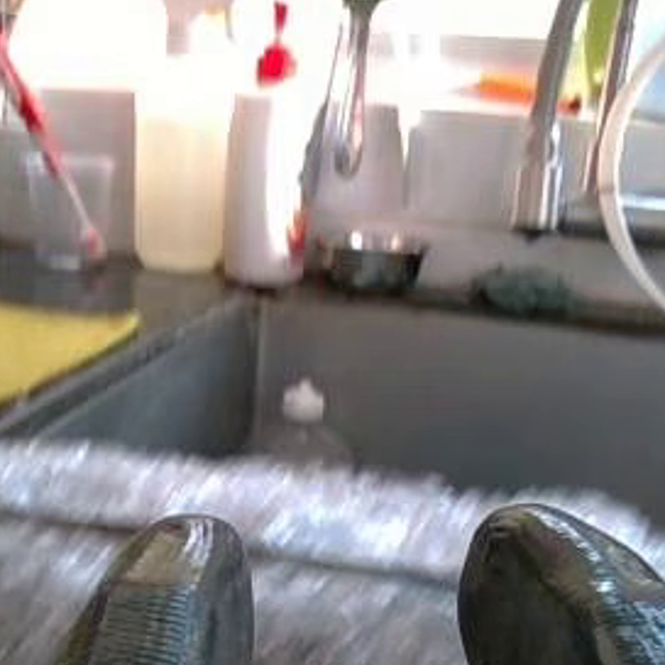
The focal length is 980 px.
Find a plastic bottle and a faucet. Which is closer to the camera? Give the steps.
Plastic bottle: at (270, 128), depth ≈ 68.4 cm
Faucet: at (536, 196), depth ≈ 49.8 cm
Compare the depths: 49.8 < 68.4
Closer: faucet
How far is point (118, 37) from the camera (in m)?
0.74
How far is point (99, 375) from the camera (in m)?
0.47
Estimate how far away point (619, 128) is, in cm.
64.5
